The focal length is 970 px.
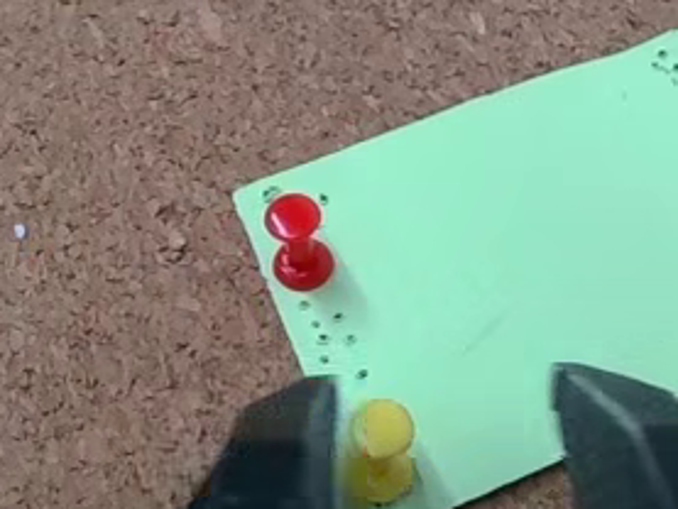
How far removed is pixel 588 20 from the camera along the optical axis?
0.15 metres

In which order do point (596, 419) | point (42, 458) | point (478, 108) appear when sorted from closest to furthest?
point (596, 419) → point (42, 458) → point (478, 108)

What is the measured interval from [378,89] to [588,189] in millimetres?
34

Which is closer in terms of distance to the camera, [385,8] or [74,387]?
[74,387]

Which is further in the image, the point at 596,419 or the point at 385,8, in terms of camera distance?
the point at 385,8

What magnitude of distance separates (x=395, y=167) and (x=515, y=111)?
0.066 ft

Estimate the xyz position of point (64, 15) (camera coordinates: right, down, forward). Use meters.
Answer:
(-0.042, -0.036, 0.151)

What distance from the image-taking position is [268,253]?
12.7 centimetres

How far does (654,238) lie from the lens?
0.13 metres

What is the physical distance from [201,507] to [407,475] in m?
0.04

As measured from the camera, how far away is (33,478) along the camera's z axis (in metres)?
0.11

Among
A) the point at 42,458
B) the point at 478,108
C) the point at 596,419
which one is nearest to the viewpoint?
the point at 596,419

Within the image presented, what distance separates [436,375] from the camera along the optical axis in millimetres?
117

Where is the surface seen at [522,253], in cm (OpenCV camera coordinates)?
(2.4, 0.0, 12.7)

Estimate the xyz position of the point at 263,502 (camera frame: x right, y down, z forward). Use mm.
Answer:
(-6, 20, 75)

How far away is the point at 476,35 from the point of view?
148mm

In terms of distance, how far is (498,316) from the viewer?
122mm

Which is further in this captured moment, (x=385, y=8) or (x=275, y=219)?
(x=385, y=8)

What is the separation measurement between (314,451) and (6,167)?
7.5cm

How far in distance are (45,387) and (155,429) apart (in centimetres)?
1.5

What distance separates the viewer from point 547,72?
0.14 meters

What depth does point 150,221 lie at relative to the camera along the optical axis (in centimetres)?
13.1

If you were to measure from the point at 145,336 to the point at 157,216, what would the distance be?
18mm
